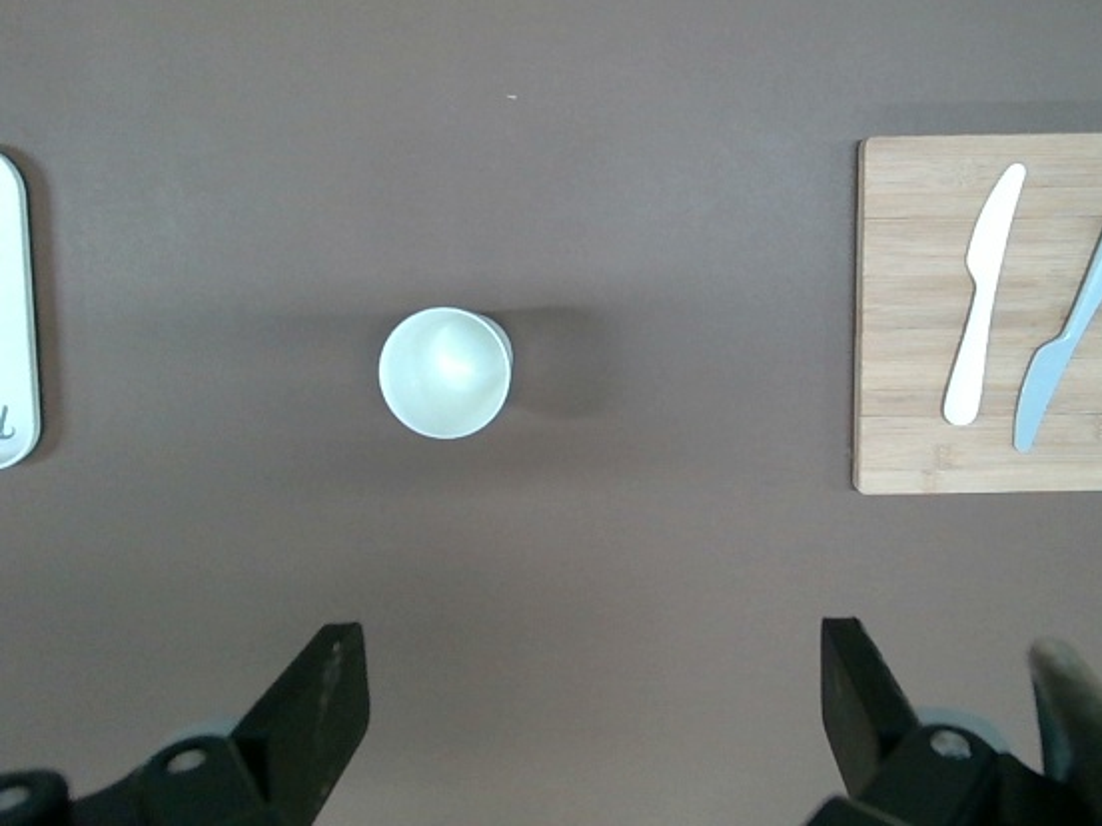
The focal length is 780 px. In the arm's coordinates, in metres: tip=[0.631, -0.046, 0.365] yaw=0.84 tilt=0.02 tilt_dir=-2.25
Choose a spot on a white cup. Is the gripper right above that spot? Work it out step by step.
White cup: pixel (446, 366)
Where the gripper would land: (633, 374)
Error right in the picture: about -0.128 m
Error up in the picture: about 0.008 m
Picture right, in the arm's axes = (cos(yaw), sin(yaw)) = (cos(0.84), sin(0.84)) = (0.667, 0.745)
Picture up, in the arm's axes = (-sin(yaw), cos(yaw)) = (-0.745, 0.667)
Move = error right * picture right + error up * picture up = -0.128 * (0.667, 0.745) + 0.008 * (-0.745, 0.667) = (-0.091, -0.090) m
Goal = tip + move = (0.631, -0.046) + (-0.091, -0.090) = (0.540, -0.136) m
Distance to move = sqrt((-0.091)^2 + (-0.090)^2) = 0.128 m
Lined up (within 0.02 m)? 0.128 >= 0.02, so no
